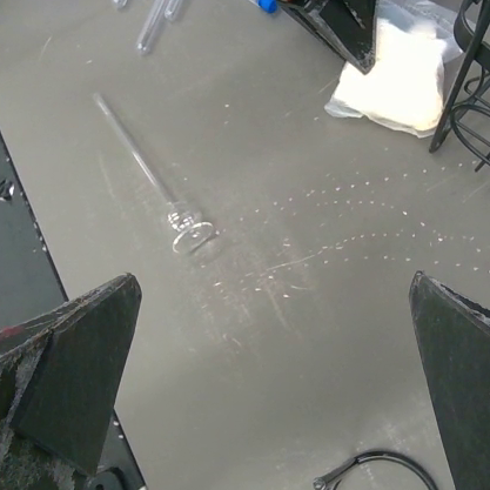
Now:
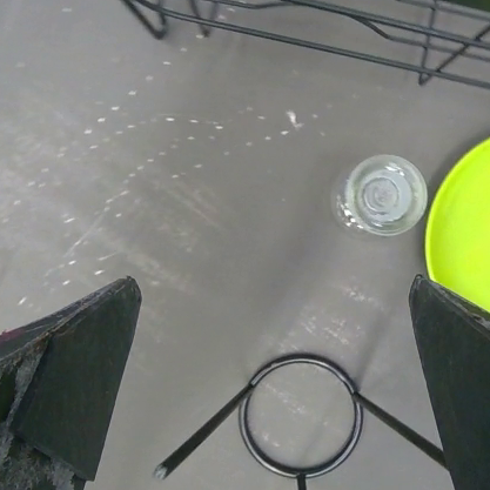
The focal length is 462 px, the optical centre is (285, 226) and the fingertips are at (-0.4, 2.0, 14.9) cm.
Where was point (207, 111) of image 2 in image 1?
[437, 222]
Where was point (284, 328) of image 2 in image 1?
[409, 429]
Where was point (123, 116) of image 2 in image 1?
[370, 192]
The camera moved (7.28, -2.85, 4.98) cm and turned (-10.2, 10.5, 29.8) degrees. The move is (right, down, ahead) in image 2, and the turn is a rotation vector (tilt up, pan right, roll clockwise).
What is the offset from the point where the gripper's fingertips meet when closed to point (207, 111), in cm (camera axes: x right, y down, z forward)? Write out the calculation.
Match in image 1: (437, 222)
Lens distortion: small
With the camera's turn undone = (437, 222) rotated by (10.2, -10.5, -29.8) degrees = (312, 90)
Shift in x = 312 − 207 = 105 px
Pixels from centre = 312 − 285 = 27 px
Depth = (focal length × move right − pixels from centre × move ahead) / shift = (462 × 7.28 − 27 × 4.98) / 105 = (3363.36 − 134.46) / 105 = 3228.9 / 105 = 30.8 cm
Right of the camera = (x − centre x) × depth / focal length = (207 − 285) × 30.8 / 462 = -5.2 cm
Down from the camera = (y − centre y) × depth / focal length = (111 − 226) × 30.8 / 462 = -7.7 cm
Offset = (right, down, depth) − fingertips = (-5.2, -7.7, 30.8) − (-0.4, 2.0, 14.9) = (-4.8, -9.7, 15.9) cm
If I closed now, would that point be between the fingertips? no
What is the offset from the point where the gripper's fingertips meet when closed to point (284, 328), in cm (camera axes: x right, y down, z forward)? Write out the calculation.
Match in image 1: (409, 429)
Lens distortion: small
With the camera's turn undone = (409, 429) rotated by (10.2, -10.5, -29.8) degrees = (377, 275)
Shift in x = 377 − 284 = 93 px
Pixels from centre = 377 − 285 = 92 px
Depth = (focal length × move right − pixels from centre × move ahead) / shift = (462 × 7.28 − 92 × 4.98) / 93 = (3363.36 − 458.16) / 93 = 2905.2 / 93 = 31.2 cm
Right of the camera = (x − centre x) × depth / focal length = (284 − 285) × 31.2 / 462 = -0.1 cm
Down from the camera = (y − centre y) × depth / focal length = (328 − 226) × 31.2 / 462 = 6.9 cm
Offset = (right, down, depth) − fingertips = (-0.1, 6.9, 31.2) − (-0.4, 2.0, 14.9) = (0.3, 4.9, 16.3) cm
If I closed now, would that point be between the fingertips? no
